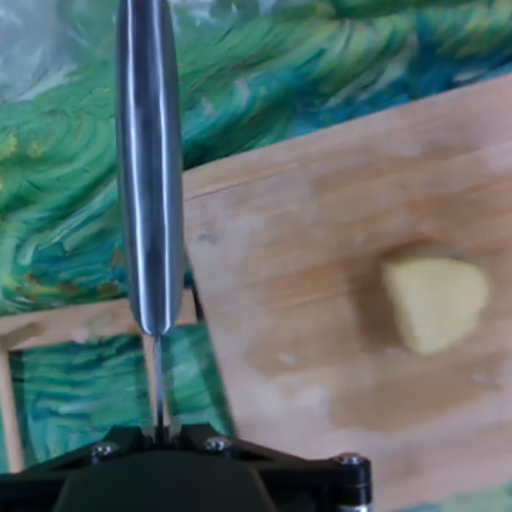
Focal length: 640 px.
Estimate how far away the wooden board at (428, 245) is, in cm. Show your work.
Real span ≈ 23.5 cm
Opposite edges: (393, 109), (490, 483)
Apparent span = √((490 − 393)² + (483 − 109)²) = 386 px
Distance from the camera = focal length × real span / apparent span = 640 × 23.5 / 386 = 39.0 cm
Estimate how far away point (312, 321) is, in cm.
39.5
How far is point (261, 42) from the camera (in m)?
0.394
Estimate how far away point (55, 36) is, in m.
0.405
